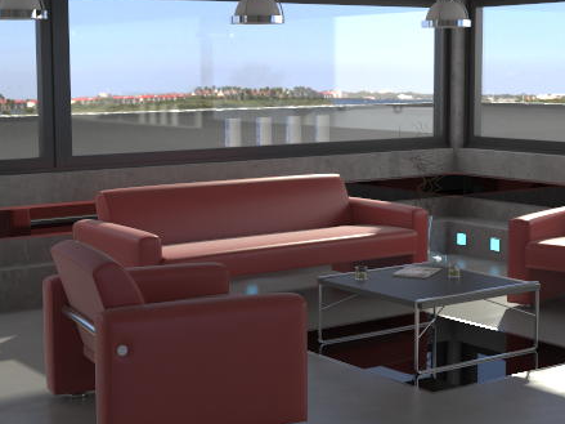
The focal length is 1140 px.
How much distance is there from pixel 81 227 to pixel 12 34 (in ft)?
5.52

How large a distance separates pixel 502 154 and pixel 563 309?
276 centimetres

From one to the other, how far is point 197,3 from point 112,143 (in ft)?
4.67

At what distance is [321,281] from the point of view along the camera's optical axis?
7.35 metres

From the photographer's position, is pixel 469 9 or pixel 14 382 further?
pixel 469 9

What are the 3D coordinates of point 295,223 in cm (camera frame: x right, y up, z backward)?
(10, -9, -917)

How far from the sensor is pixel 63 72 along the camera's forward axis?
894 cm

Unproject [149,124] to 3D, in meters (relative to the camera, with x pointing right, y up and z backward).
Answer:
(-1.11, 0.73, -9.49)

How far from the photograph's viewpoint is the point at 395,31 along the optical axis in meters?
11.0

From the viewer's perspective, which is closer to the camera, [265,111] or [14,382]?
[14,382]

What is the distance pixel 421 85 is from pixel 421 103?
18cm

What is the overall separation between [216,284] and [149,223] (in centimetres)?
212

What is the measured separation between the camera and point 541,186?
10.5 metres

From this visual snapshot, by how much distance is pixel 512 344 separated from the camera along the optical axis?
736 centimetres

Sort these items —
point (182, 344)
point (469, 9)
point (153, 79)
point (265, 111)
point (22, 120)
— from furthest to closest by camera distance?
point (469, 9) → point (265, 111) → point (153, 79) → point (22, 120) → point (182, 344)

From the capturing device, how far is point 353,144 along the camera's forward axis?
10719 millimetres

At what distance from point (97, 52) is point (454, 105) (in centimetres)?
386

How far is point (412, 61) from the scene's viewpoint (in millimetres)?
11114

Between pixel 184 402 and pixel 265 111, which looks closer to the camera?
pixel 184 402

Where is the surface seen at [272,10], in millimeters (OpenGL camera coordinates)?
(-72, 1384, -7852)

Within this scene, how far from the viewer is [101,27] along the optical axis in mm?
9149

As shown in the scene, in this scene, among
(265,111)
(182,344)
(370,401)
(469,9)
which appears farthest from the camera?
(469,9)

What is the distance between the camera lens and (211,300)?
5.41 meters
